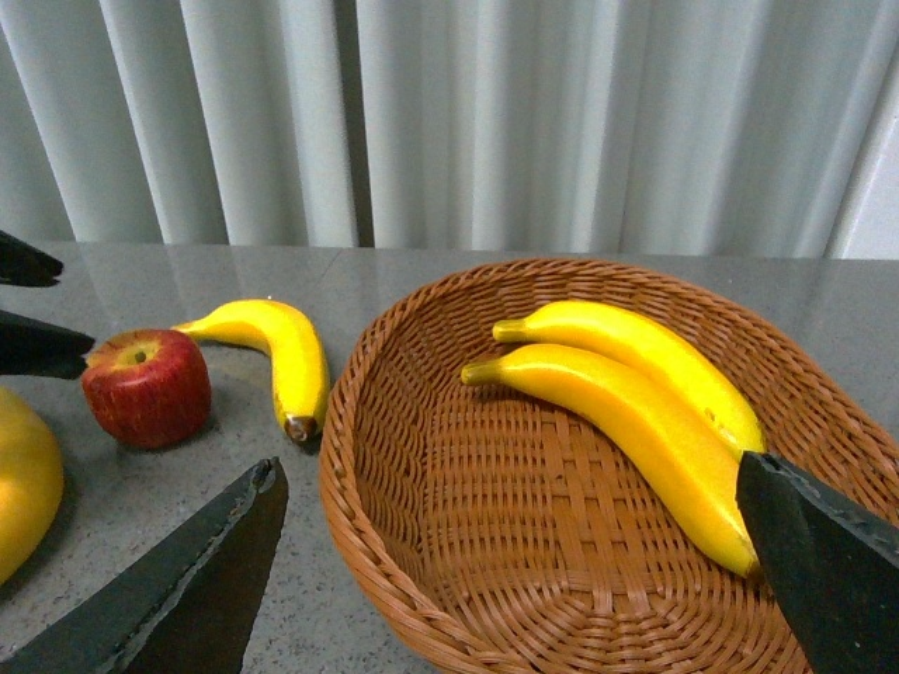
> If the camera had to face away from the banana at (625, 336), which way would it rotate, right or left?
Left
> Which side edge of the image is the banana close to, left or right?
Right
